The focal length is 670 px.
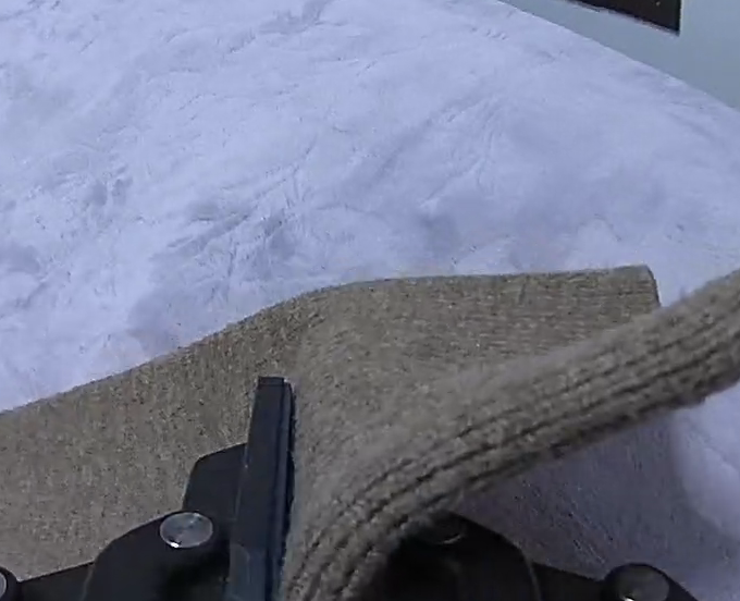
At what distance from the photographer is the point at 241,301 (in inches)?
8.85

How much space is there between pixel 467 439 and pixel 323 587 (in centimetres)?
2.4

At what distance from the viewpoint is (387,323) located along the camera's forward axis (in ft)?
0.51

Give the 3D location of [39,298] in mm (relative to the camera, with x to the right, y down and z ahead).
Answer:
(-137, 2, 255)

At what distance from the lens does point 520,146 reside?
0.25 metres

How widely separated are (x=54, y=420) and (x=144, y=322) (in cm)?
6.0

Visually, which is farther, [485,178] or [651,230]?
[485,178]

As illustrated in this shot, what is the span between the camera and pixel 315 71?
314mm

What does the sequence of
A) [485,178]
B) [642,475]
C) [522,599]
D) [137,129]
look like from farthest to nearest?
1. [137,129]
2. [485,178]
3. [642,475]
4. [522,599]

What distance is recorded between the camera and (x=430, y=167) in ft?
0.81

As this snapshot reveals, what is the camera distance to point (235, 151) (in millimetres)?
287

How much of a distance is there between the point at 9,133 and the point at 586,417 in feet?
1.29

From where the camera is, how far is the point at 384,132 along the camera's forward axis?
0.27 metres

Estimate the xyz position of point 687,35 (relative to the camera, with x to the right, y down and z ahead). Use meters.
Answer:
(0.551, -0.430, 0.983)

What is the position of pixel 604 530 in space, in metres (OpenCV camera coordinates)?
(0.055, 0.054, 0.144)

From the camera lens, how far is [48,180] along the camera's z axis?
317 mm

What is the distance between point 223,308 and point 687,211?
6.41 inches

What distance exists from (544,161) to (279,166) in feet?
0.35

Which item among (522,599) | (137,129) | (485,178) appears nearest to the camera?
(522,599)

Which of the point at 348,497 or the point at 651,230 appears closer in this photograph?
the point at 348,497

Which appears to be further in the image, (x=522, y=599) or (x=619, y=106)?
(x=619, y=106)

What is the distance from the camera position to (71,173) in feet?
1.03
